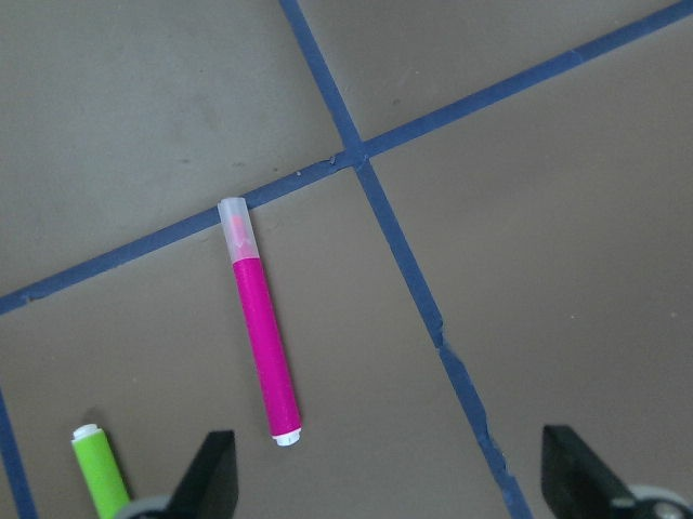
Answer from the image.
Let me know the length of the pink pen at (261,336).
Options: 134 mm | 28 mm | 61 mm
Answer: 134 mm
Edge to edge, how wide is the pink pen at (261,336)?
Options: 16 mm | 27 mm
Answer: 16 mm
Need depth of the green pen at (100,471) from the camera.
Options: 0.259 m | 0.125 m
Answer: 0.259 m
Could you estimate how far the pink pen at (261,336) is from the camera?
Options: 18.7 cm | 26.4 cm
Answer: 26.4 cm
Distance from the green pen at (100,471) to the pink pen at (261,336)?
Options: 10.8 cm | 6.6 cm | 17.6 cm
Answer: 10.8 cm
